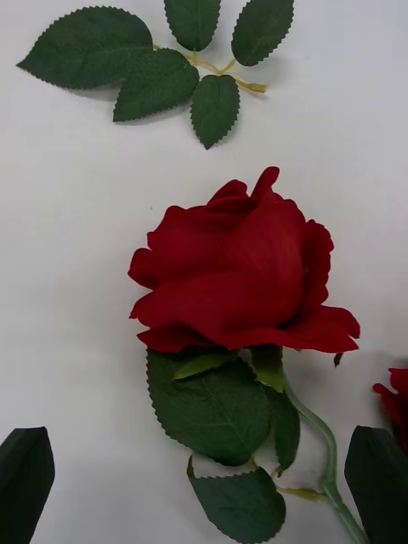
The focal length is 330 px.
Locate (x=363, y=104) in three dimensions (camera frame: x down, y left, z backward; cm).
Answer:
(-11.0, -10.6, -21.6)

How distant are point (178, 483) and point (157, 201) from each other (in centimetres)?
13.9

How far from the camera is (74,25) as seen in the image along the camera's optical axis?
0.598 feet

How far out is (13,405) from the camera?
0.487 feet

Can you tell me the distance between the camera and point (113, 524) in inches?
5.65

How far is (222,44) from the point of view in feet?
0.684

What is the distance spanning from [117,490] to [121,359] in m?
0.057

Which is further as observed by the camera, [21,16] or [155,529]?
[21,16]

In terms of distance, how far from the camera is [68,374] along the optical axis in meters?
0.155

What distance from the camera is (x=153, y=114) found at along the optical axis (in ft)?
0.630

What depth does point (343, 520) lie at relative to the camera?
0.156 metres

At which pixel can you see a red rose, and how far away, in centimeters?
(241, 267), 10.8 centimeters

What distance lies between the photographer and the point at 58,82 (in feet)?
0.614

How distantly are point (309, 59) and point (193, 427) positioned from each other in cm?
23.3

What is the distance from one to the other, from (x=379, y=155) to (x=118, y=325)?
0.616 feet

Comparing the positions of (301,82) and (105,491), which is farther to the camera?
(301,82)

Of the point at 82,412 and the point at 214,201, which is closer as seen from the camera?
the point at 214,201

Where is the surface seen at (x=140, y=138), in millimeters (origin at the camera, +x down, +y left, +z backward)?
(-75, 35, -188)
